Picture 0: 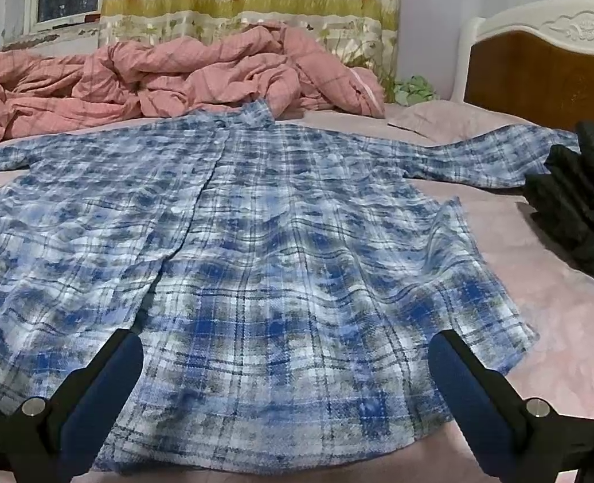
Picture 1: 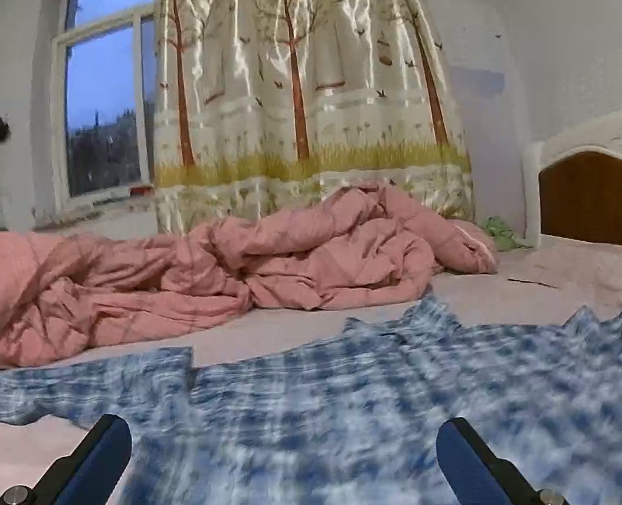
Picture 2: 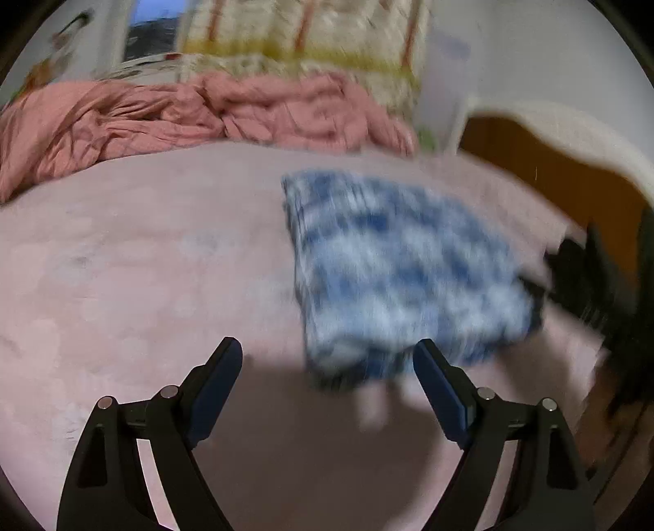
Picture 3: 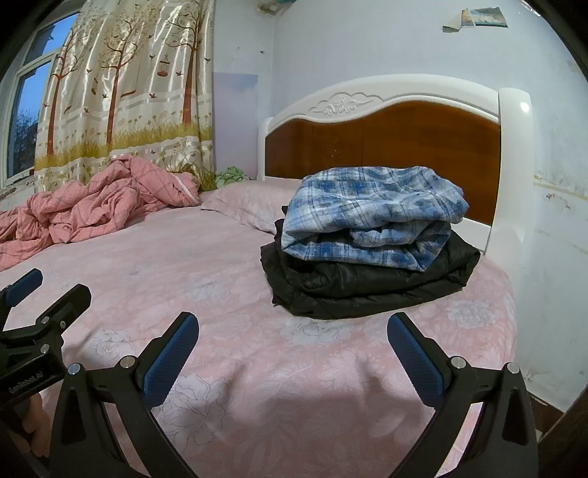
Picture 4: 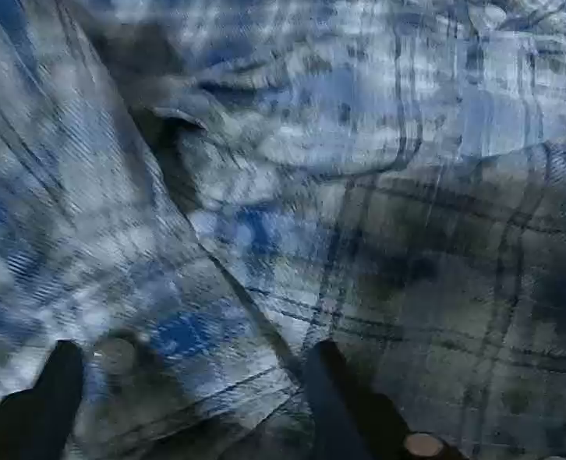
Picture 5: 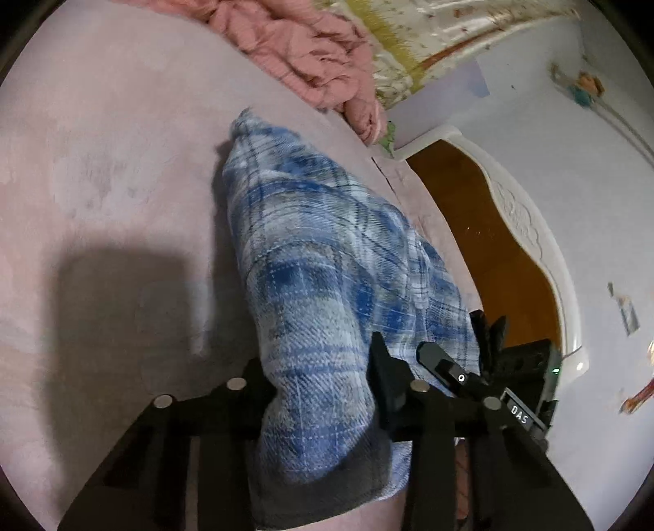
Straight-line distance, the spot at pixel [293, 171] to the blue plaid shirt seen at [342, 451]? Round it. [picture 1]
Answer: Looks like 118 cm.
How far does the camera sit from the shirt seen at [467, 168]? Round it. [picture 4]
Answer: Its depth is about 15 cm.
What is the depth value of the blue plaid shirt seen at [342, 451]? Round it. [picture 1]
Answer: 28 cm or so.
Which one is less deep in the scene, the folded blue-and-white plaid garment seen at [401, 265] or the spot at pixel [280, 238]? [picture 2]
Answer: The folded blue-and-white plaid garment seen at [401, 265], I think.
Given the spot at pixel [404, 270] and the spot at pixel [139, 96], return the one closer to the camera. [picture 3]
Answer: The spot at pixel [404, 270] is in front.
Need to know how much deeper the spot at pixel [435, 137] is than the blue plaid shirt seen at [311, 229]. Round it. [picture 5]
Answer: by 112 cm
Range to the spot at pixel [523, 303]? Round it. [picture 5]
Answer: The depth is 75 cm.
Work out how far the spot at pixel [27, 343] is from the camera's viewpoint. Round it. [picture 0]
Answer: 16 cm, roughly.
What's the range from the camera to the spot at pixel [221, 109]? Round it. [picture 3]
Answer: Close to 119 cm.
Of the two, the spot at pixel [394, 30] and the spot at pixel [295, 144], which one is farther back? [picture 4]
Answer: Probably the spot at pixel [394, 30].
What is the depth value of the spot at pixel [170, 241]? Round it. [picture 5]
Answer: It's roughly 11 cm from the lens.
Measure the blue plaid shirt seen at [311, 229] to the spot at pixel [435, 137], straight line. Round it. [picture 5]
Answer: 151 cm or so.
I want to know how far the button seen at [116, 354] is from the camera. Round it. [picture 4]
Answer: Somewhere near 13 cm.
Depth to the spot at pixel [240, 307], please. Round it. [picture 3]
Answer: Roughly 28 cm from the viewpoint.
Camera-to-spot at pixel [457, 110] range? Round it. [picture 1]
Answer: Close to 128 cm.
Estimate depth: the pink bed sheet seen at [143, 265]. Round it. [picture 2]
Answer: I'd say 18 cm.
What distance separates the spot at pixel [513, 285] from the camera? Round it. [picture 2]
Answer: The camera is 16 cm from the spot at pixel [513, 285].
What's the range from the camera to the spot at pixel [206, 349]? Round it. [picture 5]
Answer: Maybe 10 cm.
